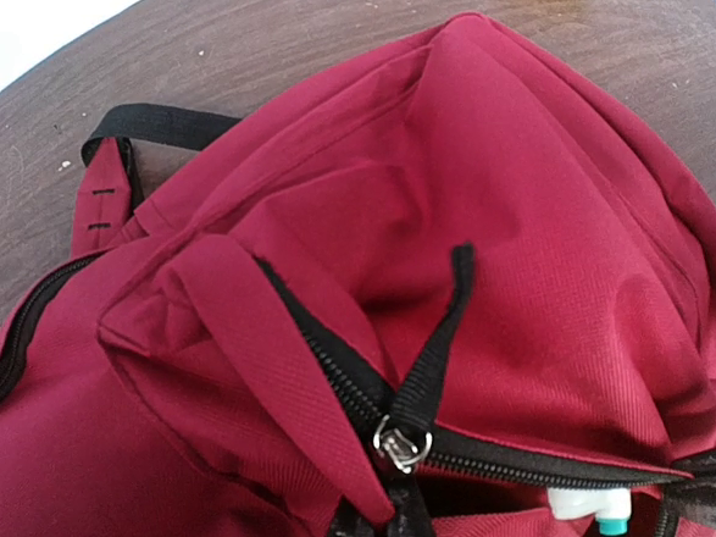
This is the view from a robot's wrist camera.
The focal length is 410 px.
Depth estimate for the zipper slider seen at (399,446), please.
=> 7.7 centimeters
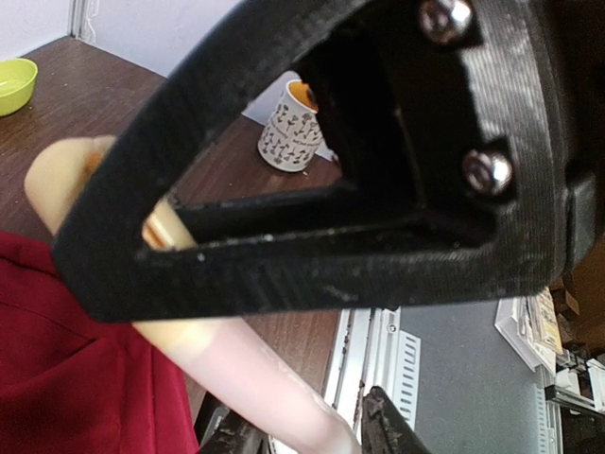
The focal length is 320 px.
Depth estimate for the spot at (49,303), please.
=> 17.9 centimeters
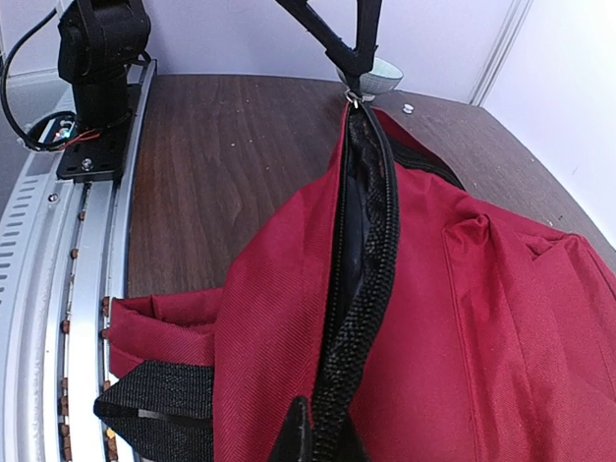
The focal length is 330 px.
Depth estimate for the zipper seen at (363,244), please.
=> 10.4 centimeters
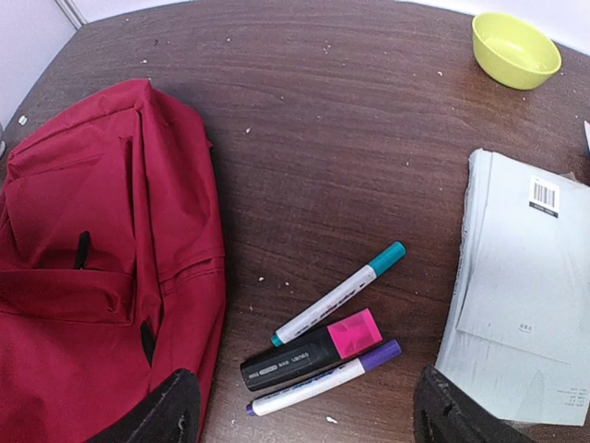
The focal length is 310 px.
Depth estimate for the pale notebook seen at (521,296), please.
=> 19.1 centimeters
